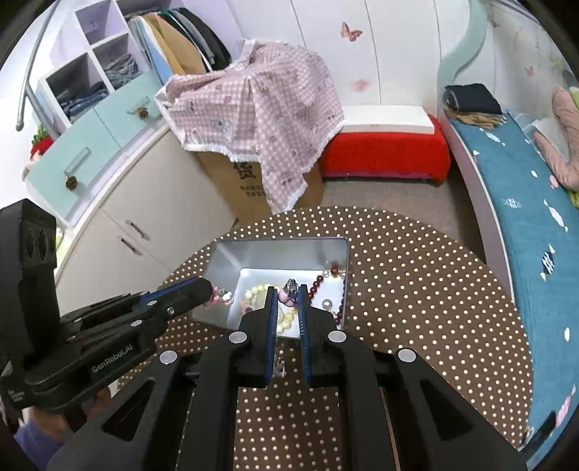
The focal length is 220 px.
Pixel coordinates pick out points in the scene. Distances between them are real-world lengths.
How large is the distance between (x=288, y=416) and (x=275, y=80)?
2.991 feet

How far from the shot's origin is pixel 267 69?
0.633 metres

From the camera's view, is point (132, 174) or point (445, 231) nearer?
point (132, 174)

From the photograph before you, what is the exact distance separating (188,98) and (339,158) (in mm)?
862

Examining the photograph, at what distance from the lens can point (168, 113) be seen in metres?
0.752

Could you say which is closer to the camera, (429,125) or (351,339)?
(351,339)

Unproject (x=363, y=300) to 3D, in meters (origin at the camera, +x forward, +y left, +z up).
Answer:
(0.225, -0.084, -0.063)

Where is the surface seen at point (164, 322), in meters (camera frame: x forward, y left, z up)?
(0.108, 0.069, -0.046)

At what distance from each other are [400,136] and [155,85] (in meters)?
1.258

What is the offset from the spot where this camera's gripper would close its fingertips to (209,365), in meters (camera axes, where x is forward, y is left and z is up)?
(-0.066, 0.026, -0.005)

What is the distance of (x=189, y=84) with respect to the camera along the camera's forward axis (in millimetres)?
738

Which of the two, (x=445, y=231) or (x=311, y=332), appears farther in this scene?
(x=445, y=231)

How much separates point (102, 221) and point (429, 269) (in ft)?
2.907

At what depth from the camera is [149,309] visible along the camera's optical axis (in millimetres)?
110

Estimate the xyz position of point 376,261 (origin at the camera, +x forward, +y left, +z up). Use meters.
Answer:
(0.246, -0.107, -0.023)

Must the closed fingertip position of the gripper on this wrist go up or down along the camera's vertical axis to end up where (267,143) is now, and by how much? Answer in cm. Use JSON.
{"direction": "up", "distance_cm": 36.4}

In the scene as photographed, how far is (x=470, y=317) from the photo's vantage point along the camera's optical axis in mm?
167

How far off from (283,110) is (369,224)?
0.658 m

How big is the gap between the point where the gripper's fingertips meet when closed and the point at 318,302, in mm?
119

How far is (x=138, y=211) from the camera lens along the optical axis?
0.726 meters

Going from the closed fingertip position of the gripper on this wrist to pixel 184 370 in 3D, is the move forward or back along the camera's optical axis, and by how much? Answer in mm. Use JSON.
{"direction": "back", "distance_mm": 64}

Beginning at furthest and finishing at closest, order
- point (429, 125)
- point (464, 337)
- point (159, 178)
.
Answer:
point (429, 125)
point (159, 178)
point (464, 337)

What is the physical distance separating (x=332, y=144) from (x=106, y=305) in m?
1.226

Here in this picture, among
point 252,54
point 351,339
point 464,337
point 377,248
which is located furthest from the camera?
point 252,54

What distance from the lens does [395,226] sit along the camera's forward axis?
0.264 metres

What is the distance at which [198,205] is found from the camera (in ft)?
3.402

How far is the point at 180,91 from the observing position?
2.408 ft
